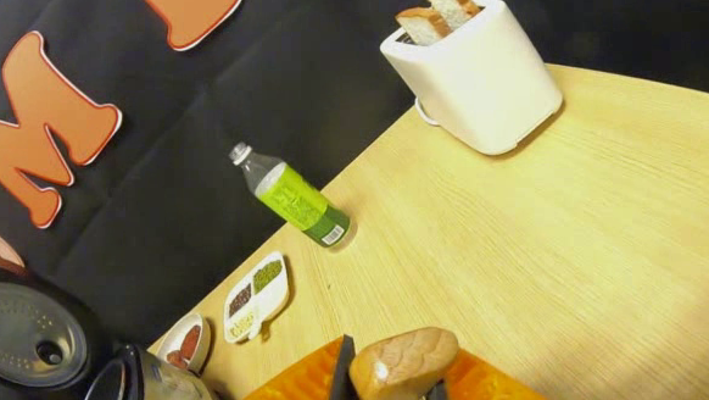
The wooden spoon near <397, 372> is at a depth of 11 cm.
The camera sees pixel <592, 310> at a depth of 24 cm.
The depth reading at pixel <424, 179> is 53 cm.
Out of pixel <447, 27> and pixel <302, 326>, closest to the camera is pixel <447, 27>.
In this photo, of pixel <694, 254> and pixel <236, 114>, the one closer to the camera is pixel <694, 254>.
